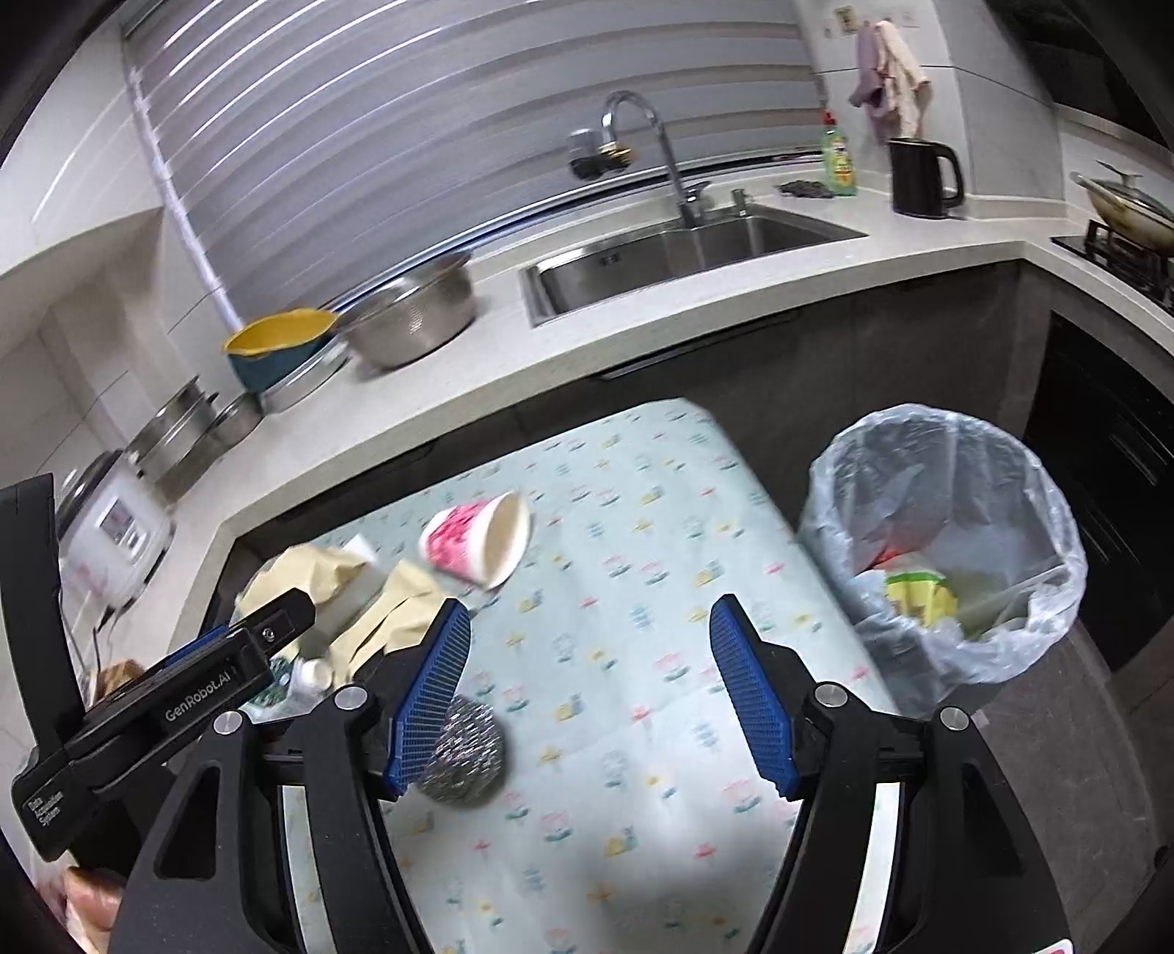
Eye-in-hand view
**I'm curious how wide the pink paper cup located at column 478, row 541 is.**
89mm

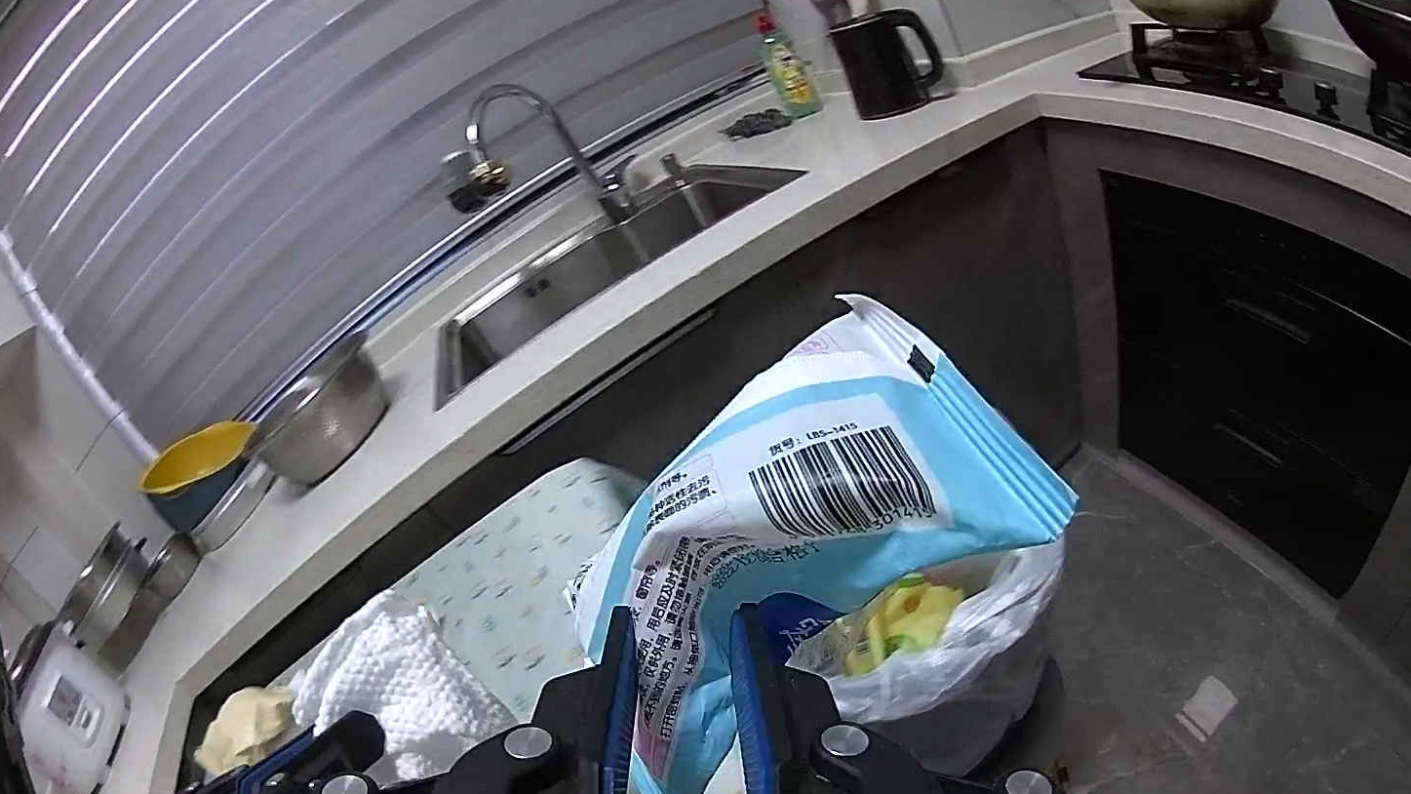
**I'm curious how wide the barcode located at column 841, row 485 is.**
17mm

